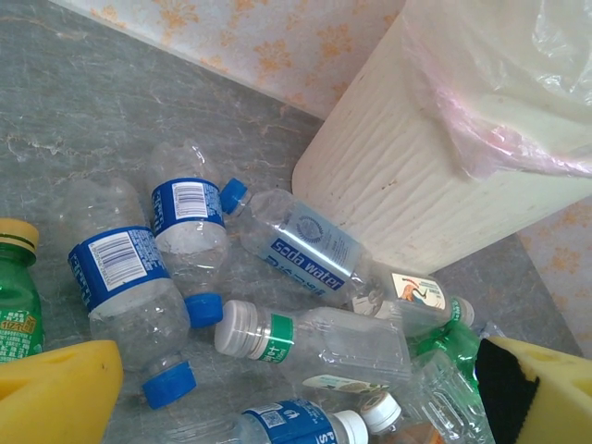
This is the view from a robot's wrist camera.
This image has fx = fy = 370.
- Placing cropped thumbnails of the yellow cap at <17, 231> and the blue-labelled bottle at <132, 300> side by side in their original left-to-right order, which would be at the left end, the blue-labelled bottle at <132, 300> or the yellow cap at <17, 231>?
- The yellow cap
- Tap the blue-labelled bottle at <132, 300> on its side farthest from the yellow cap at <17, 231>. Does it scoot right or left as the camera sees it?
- Left
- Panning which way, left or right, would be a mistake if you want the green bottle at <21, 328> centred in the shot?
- Right
